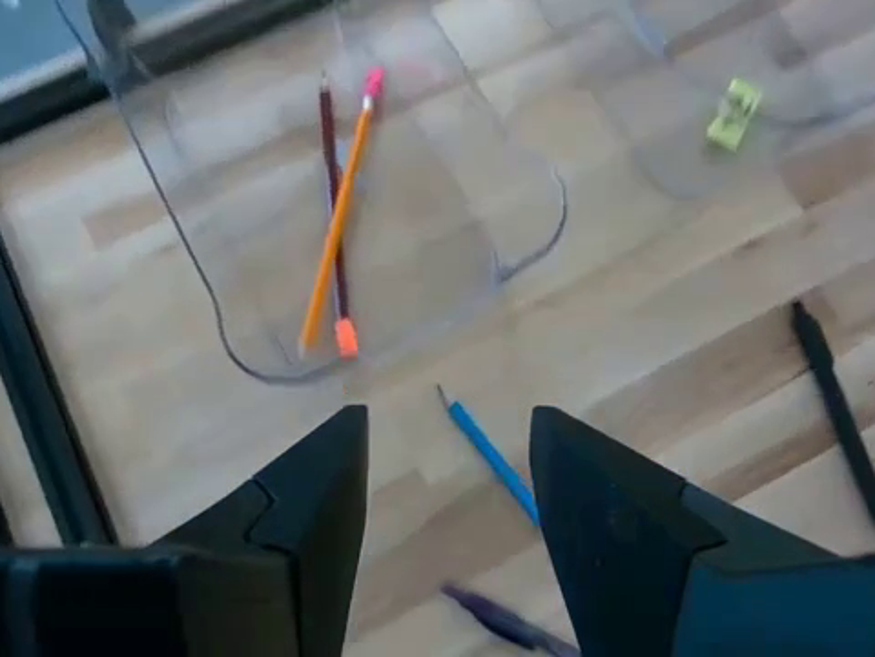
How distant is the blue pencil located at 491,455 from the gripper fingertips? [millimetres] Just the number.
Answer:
248
